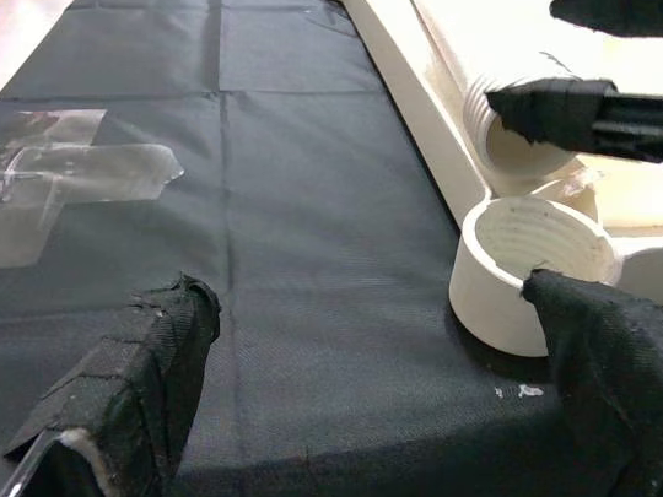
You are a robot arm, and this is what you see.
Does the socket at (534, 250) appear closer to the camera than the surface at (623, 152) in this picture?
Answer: no
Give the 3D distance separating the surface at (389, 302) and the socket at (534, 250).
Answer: approx. 6.6 cm
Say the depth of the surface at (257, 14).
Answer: approx. 52.1 cm
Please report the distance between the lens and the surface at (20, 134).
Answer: approx. 31.3 cm
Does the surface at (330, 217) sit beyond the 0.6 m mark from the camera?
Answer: no
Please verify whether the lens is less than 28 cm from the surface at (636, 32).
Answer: yes
